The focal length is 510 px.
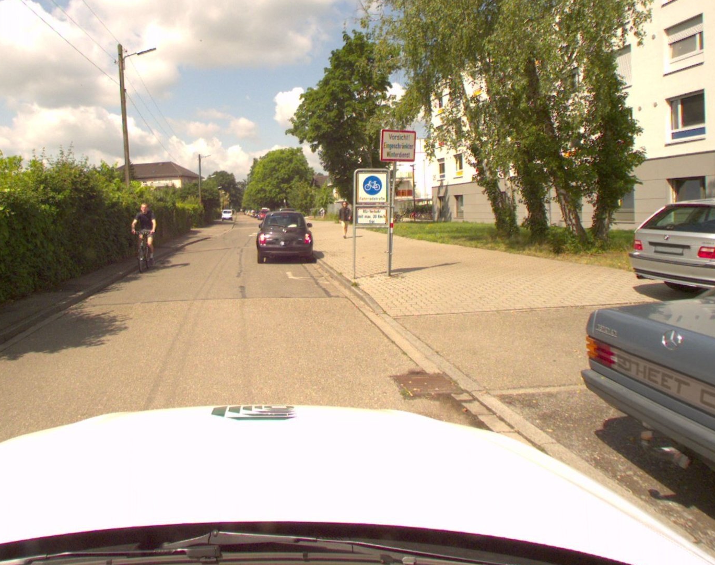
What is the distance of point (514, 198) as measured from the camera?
1839cm

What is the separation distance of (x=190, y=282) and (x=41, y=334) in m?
4.56

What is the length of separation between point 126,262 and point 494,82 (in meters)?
11.0

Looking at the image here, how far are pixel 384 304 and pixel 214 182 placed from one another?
61.5m

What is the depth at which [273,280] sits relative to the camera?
417 inches

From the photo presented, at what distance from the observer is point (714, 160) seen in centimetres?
2152

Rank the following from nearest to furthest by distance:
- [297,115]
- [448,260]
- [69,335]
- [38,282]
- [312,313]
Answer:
[69,335] → [312,313] → [38,282] → [448,260] → [297,115]

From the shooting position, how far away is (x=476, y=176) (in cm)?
1933

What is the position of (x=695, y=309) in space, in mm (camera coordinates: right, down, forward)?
(1679, 107, 3115)

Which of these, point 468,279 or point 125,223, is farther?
point 125,223

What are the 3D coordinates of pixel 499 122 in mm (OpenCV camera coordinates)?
(3259, -3844, 12888)

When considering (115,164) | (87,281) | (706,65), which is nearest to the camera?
(87,281)

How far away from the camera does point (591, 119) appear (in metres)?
11.5

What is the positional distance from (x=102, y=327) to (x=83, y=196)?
6189 millimetres

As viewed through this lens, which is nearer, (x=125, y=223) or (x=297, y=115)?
(x=125, y=223)

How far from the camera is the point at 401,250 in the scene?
623 inches

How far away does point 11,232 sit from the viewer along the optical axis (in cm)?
795

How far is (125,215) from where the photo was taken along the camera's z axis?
1555cm

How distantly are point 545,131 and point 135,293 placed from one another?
10.2 m

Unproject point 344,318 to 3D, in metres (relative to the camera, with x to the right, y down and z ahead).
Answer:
(-0.24, 0.46, 7.12)

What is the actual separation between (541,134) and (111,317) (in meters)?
10.6

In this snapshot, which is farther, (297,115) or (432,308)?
(297,115)

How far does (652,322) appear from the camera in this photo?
2999 mm
